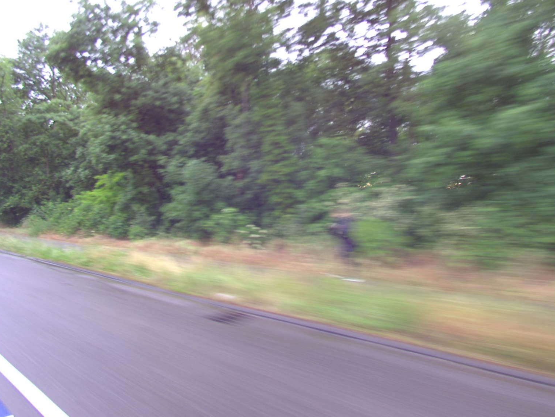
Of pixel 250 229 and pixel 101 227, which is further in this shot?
pixel 101 227

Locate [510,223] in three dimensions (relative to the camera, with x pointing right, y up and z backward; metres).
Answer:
(5.39, -0.32, -8.66)

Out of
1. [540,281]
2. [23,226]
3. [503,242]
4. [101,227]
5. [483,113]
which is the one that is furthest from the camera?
[23,226]

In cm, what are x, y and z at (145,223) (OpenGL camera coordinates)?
(-738, -78, -2019)

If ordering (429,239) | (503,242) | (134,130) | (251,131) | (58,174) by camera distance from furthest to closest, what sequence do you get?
(58,174) → (134,130) → (251,131) → (429,239) → (503,242)

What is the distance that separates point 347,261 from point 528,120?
6.13 metres

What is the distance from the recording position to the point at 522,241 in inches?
342

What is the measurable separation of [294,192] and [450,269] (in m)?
7.81

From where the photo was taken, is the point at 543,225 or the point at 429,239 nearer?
the point at 543,225

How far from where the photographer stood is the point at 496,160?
30.9 ft

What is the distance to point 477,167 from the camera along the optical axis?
9654 mm

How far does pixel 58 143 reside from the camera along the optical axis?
32.9 m

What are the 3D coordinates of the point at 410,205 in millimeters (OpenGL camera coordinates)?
(4988, 109, -13969)

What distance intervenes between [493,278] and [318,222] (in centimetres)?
777

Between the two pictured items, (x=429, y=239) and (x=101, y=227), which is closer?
(x=429, y=239)

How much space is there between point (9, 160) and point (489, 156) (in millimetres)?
37453

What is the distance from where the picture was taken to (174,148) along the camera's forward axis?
22840mm

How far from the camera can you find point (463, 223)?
9.91 m

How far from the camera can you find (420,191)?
14794 mm

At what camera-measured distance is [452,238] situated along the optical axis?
34.7 feet

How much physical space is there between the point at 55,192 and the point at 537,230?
117 feet

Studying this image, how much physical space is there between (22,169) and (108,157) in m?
19.4

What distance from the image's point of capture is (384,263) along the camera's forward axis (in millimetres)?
10107
